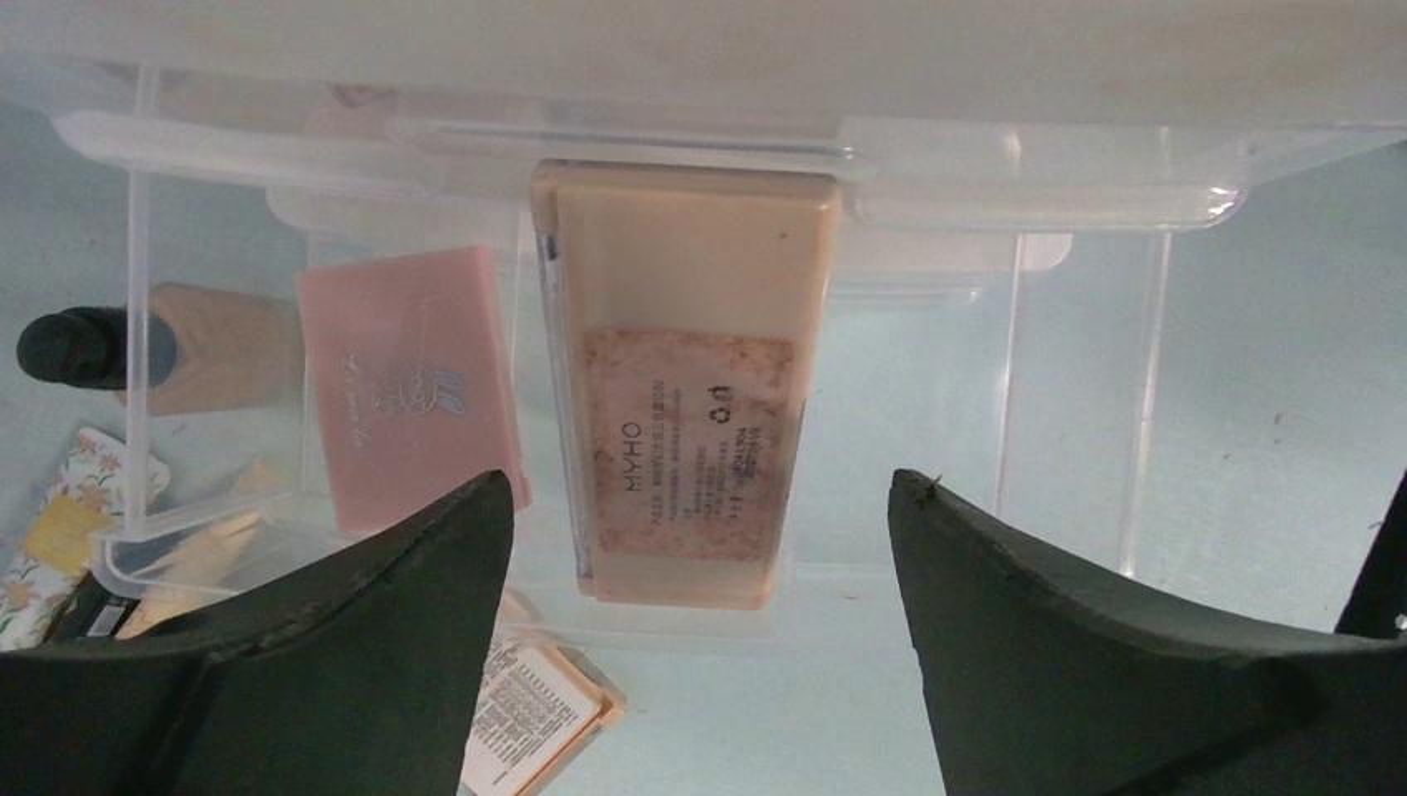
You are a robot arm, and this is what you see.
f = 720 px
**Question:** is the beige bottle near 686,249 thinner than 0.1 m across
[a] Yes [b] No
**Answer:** a

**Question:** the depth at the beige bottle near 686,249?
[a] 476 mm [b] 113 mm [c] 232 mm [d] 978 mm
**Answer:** b

